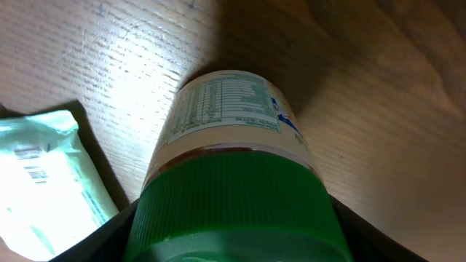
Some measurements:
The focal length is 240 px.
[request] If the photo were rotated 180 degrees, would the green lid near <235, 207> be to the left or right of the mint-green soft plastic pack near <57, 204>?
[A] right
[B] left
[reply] B
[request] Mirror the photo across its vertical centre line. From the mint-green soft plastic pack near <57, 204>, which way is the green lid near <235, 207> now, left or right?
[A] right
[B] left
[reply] B
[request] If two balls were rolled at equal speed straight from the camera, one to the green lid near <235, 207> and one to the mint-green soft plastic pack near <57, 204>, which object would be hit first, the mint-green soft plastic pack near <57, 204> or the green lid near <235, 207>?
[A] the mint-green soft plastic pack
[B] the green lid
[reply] B
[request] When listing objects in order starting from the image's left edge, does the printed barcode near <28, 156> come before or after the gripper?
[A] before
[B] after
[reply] A
